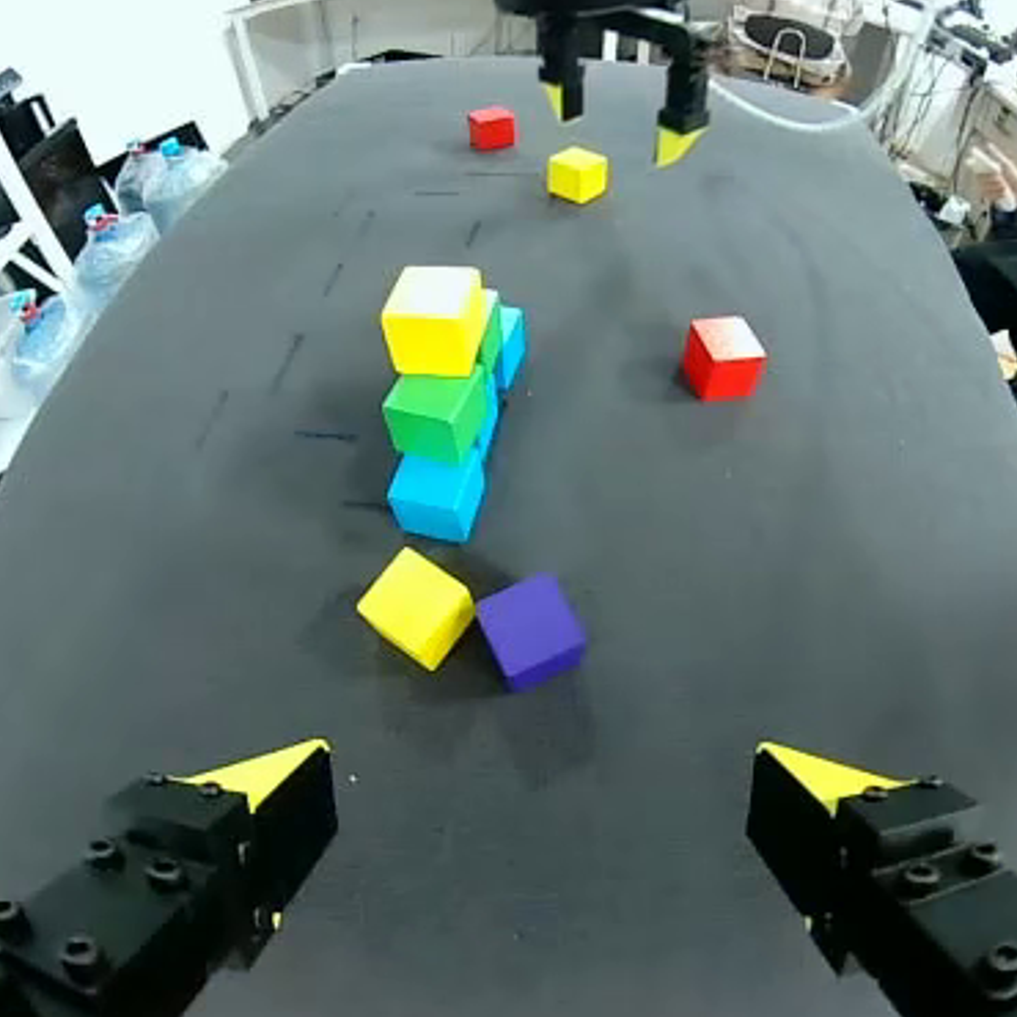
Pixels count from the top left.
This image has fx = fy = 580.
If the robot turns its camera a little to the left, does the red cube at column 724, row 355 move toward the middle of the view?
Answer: no
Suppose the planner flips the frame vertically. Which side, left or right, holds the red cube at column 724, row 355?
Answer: right
